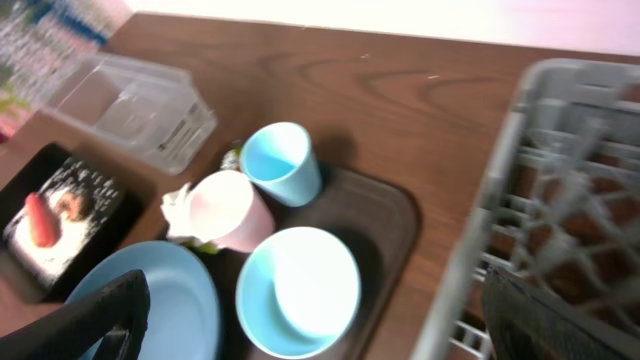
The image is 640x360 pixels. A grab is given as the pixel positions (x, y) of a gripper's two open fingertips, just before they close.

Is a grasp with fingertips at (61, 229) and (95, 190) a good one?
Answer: Yes

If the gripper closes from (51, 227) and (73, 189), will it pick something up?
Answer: No

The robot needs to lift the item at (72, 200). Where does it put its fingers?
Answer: [[66, 227], [89, 192]]

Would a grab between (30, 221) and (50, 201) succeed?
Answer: Yes

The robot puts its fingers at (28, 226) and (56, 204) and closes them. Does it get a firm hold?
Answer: Yes

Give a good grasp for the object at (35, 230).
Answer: [[25, 234], [61, 203]]

